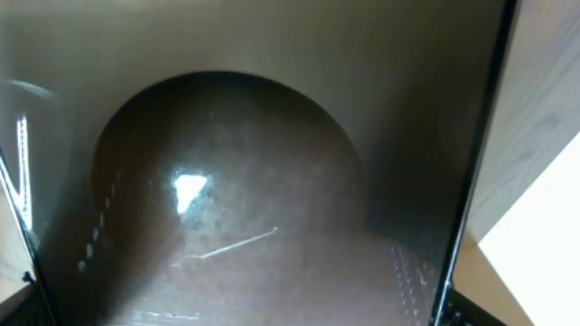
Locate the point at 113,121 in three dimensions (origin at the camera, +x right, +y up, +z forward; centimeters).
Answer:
(-3.0, 0.7, 7.3)

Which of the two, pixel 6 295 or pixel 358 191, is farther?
pixel 6 295

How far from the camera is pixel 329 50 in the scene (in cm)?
7.1

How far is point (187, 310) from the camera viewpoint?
89 millimetres

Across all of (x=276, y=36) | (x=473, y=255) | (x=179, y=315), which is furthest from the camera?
(x=473, y=255)

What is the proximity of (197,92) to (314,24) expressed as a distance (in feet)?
0.071

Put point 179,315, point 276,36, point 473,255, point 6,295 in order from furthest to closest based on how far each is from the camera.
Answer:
1. point 473,255
2. point 6,295
3. point 179,315
4. point 276,36

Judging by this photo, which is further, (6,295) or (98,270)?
(6,295)

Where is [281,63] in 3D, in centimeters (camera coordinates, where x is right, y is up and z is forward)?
(-0.2, 1.6, 7.1)

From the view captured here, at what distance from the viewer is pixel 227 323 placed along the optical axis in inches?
3.59

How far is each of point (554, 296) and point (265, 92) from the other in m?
0.906

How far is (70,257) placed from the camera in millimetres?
83

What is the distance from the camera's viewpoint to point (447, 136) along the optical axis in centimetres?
7.6

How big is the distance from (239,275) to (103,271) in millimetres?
26

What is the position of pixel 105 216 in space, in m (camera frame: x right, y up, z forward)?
(-0.034, -0.010, 0.080)

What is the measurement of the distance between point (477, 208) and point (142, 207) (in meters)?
0.728

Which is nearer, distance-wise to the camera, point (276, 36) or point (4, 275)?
point (276, 36)

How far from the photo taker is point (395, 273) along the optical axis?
0.087 m

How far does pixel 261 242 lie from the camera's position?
83 millimetres

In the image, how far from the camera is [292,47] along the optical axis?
7.0 cm

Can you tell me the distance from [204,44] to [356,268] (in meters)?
0.050

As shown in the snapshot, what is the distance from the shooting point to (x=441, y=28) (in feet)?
0.224
